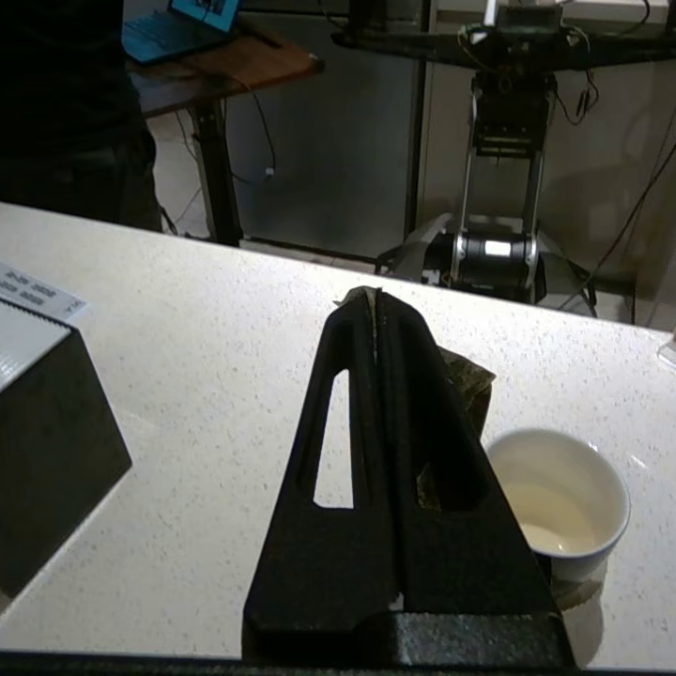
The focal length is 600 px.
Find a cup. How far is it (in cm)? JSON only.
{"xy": [561, 482], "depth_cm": 38.6}
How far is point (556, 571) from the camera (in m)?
0.334
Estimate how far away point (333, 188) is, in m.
1.836
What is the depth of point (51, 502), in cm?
43.0
